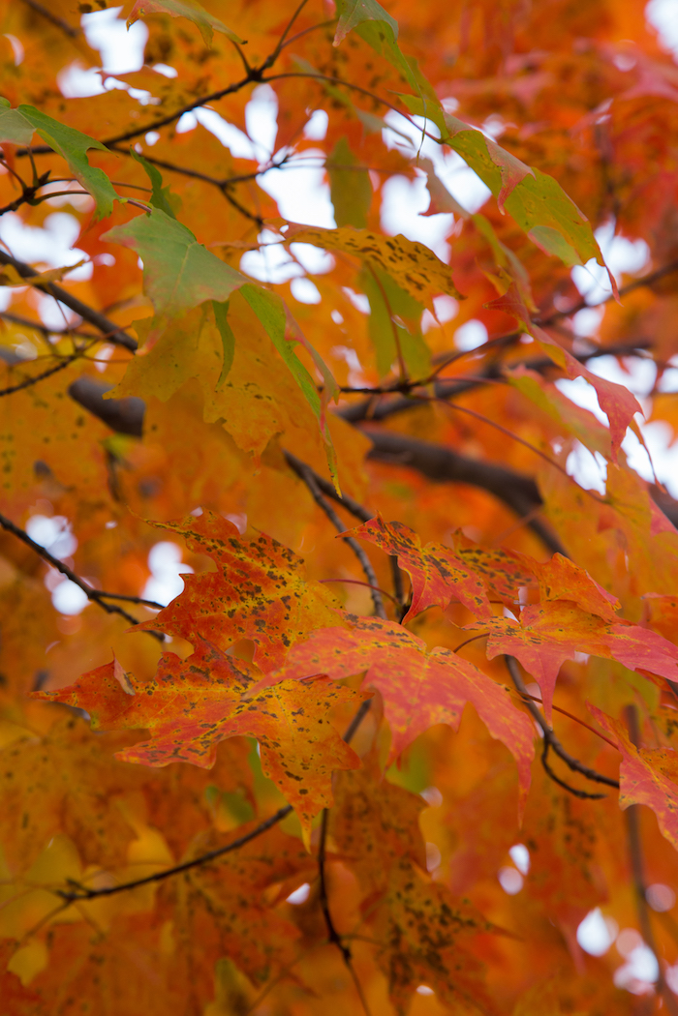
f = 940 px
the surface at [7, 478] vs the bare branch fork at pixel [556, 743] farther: the surface at [7, 478]
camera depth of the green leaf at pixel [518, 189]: 30.2 cm
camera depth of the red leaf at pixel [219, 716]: 25.3 cm
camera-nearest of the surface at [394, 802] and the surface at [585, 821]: the surface at [394, 802]
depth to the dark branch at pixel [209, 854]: 34.0 cm
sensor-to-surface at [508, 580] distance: 30.6 cm
